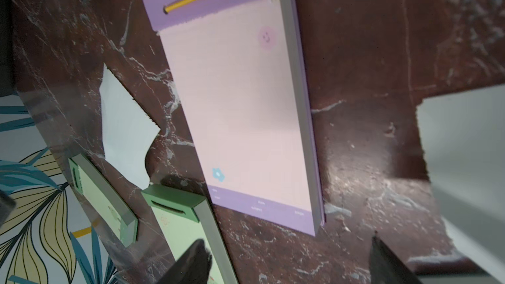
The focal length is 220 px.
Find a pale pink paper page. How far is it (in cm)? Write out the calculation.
Pixel: (224, 50)
Opposite edges: (218, 12), (273, 200)
Apparent size = √((273 - 218)² + (200 - 12)²) = 196 px
Physical size ≈ 10.9 cm
Depth = focal length · physical size / apparent size = 220 · 10.9 / 196 = 12.2 cm
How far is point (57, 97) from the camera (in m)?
0.337
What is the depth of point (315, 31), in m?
0.108
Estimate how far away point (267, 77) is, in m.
0.115
